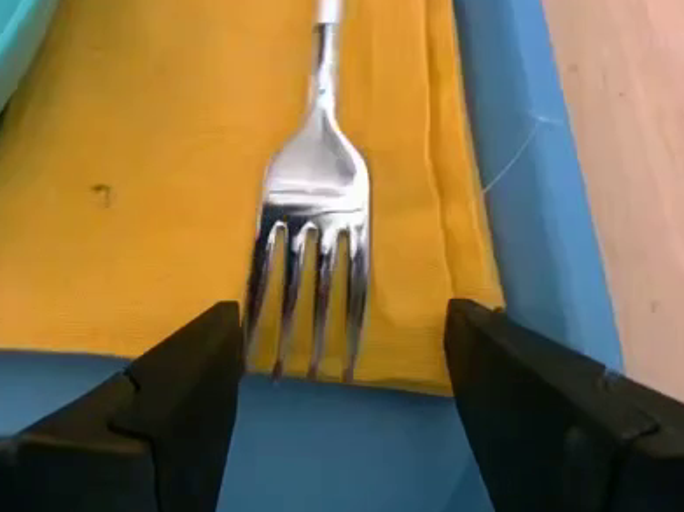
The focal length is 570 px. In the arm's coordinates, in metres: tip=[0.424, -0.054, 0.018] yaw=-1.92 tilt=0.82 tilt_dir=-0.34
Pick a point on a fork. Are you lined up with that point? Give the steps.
Fork: pixel (319, 170)
Spot straight below the gripper: (338, 331)
Error right in the image ~ -0.003 m
Error up in the image ~ 0.037 m
Image right, in the arm's axes = (cos(yaw), sin(yaw)) = (cos(-1.92), sin(-1.92)) = (-0.342, -0.940)
Image up, in the arm's axes = (-sin(yaw), cos(yaw)) = (0.940, -0.342)
Move = error right * image right + error up * image up = -0.003 * (-0.342, -0.940) + 0.037 * (0.940, -0.342) = (0.036, -0.010) m
Goal = tip + move = (0.424, -0.054) + (0.036, -0.010) = (0.460, -0.064) m
Length of the move = sqrt(0.036**2 + (-0.010)**2) = 0.037 m
Lined up (within 0.02 m)? 0.037 >= 0.02, so no
